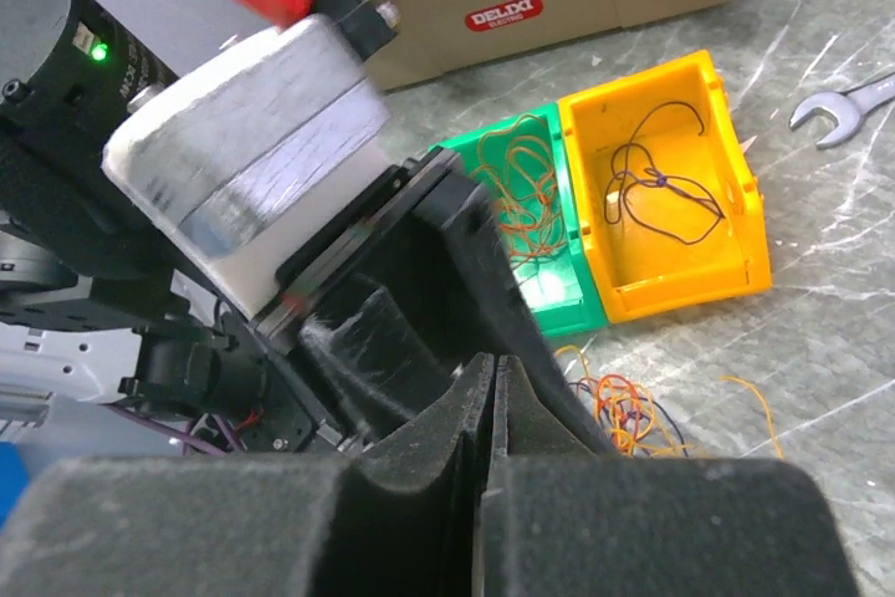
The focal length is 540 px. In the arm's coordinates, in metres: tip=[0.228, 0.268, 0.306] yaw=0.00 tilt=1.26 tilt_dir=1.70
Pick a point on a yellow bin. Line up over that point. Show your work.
Yellow bin: at (670, 204)
Spot straight below the gripper: (663, 451)
Offset right in the picture ≈ 0.026 m
Offset up in the picture ≈ 0.201 m
Picture right, in the arm's axes = (cos(yaw), sin(yaw)) = (cos(0.00), sin(0.00)) = (1.000, 0.000)
Picture up, in the arm's axes = (-sin(yaw), cos(yaw)) = (0.000, 1.000)
Move = offset right * picture right + offset up * picture up = 0.026 * (1.000, 0.000) + 0.201 * (0.000, 1.000) = (0.026, 0.201) m
Target = tip + move = (0.228, 0.268) + (0.026, 0.201) = (0.254, 0.469) m
Length of the move = sqrt(0.026^2 + 0.201^2) = 0.203 m
Lined up before the move (within 0.02 m)? 0.203 >= 0.02, so no
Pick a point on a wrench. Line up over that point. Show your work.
Wrench: at (845, 106)
Spot straight below the gripper: (663, 451)
Offset right in the picture ≈ 0.168 m
Offset up in the picture ≈ 0.256 m
Picture right, in the arm's axes = (cos(yaw), sin(yaw)) = (cos(0.00), sin(0.00)) = (1.000, 0.000)
Picture up, in the arm's axes = (-sin(yaw), cos(yaw)) = (0.000, 1.000)
Move = offset right * picture right + offset up * picture up = 0.168 * (1.000, 0.000) + 0.256 * (0.000, 1.000) = (0.168, 0.256) m
Target = tip + move = (0.228, 0.268) + (0.168, 0.256) = (0.396, 0.524) m
Length of the move = sqrt(0.168^2 + 0.256^2) = 0.306 m
Lined up before the move (within 0.02 m)? 0.306 >= 0.02, so no
